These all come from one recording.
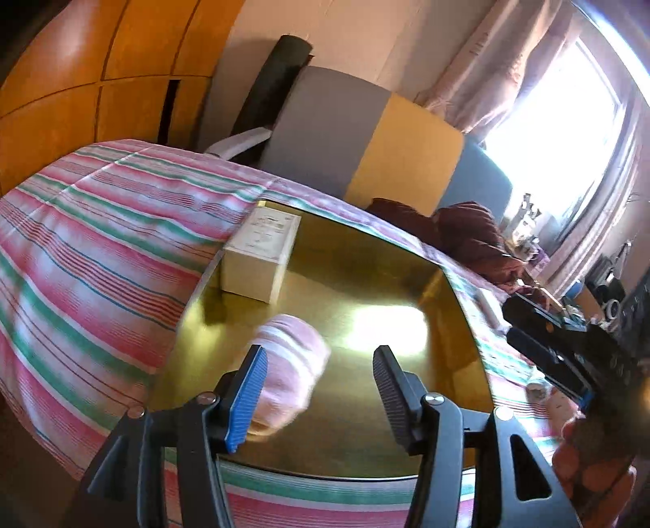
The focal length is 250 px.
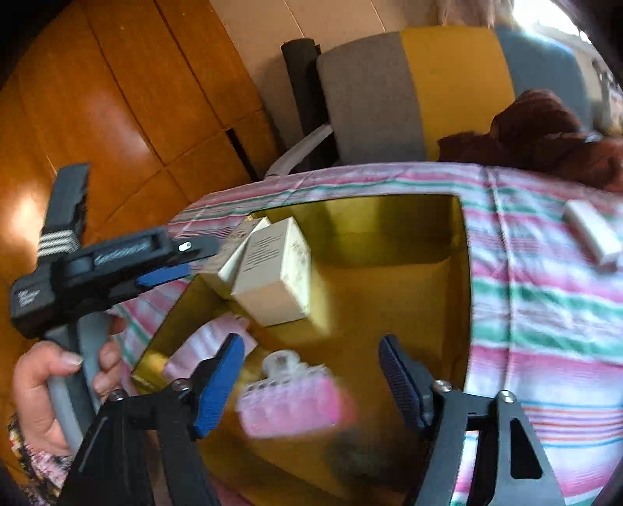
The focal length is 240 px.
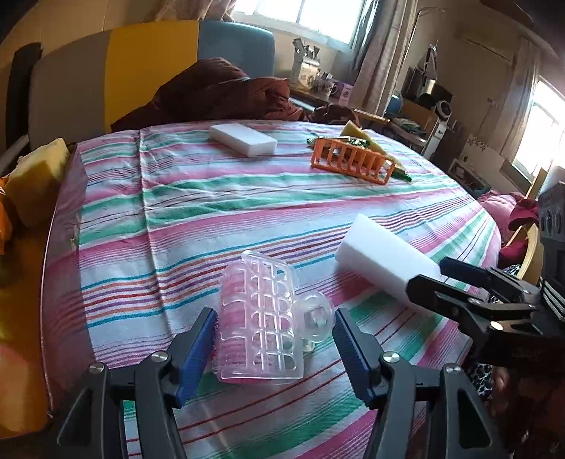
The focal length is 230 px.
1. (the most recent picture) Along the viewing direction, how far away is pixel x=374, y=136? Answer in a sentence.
Seen from the camera, pixel x=374, y=136 lies at a depth of 0.669 metres.
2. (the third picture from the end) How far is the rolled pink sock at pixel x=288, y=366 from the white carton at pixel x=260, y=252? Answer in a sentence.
The distance from the rolled pink sock at pixel x=288, y=366 to the white carton at pixel x=260, y=252 is 0.099 metres.
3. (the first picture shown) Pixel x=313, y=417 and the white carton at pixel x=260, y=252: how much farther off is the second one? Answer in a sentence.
How much farther the white carton at pixel x=260, y=252 is than pixel x=313, y=417 from the camera: 0.029 metres.
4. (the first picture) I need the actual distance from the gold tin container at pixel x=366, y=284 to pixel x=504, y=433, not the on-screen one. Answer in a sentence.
A straight line from the gold tin container at pixel x=366, y=284 to pixel x=504, y=433 would be 0.272 metres long.
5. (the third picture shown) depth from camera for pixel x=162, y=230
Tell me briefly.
Measured from the camera, pixel x=162, y=230 is 0.165 metres away.
